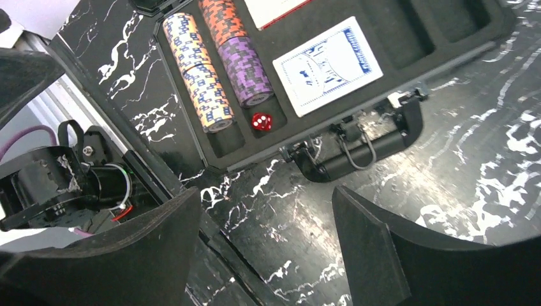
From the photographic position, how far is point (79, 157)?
0.403 m

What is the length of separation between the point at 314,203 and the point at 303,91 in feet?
0.449

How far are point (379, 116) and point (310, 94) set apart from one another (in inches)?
3.71

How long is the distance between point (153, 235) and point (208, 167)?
23.0cm

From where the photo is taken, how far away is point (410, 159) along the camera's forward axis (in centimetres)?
30.9

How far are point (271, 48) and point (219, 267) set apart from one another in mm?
284

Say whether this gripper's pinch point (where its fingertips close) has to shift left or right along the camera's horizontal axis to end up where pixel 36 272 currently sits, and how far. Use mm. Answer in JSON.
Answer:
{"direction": "left", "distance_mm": 32}

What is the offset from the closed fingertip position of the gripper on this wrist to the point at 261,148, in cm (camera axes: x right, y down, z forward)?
(-0.3, -2.5, 15.0)

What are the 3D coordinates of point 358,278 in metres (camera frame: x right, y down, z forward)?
(0.034, 0.048, 0.108)

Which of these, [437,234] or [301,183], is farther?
[301,183]

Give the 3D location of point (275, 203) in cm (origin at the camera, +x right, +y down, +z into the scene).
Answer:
(0.6, 6.0, 34.9)

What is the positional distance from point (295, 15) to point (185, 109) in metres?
0.160

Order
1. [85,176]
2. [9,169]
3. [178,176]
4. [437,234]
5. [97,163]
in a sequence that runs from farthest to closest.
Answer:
[97,163], [178,176], [85,176], [9,169], [437,234]

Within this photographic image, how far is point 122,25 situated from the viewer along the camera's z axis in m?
0.413

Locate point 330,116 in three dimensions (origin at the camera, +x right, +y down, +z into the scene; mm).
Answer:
(61, -40, 280)

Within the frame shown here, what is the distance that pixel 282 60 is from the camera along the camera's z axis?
287 millimetres

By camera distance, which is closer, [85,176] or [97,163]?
[85,176]

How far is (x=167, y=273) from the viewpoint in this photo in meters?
0.100

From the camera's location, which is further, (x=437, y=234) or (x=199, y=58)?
(x=199, y=58)

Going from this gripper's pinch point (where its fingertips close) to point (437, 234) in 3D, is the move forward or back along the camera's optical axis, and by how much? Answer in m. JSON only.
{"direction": "back", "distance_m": 0.069}

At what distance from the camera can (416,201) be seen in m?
0.307

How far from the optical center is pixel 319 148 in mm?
335

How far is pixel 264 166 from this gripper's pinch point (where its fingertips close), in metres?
0.204

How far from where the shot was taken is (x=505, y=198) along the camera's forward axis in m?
0.286

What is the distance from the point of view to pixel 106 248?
0.220ft

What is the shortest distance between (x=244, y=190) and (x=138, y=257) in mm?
282

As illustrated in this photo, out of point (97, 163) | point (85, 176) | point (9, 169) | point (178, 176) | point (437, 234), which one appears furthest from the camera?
point (97, 163)
